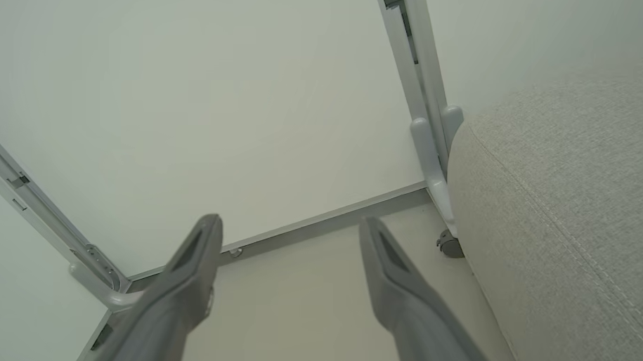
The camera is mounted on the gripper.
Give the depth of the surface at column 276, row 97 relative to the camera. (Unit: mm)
751 mm

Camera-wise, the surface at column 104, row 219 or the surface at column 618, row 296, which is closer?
the surface at column 618, row 296

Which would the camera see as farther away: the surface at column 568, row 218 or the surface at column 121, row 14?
the surface at column 121, row 14

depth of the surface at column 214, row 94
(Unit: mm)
743 mm

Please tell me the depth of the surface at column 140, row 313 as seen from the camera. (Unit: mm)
69 mm

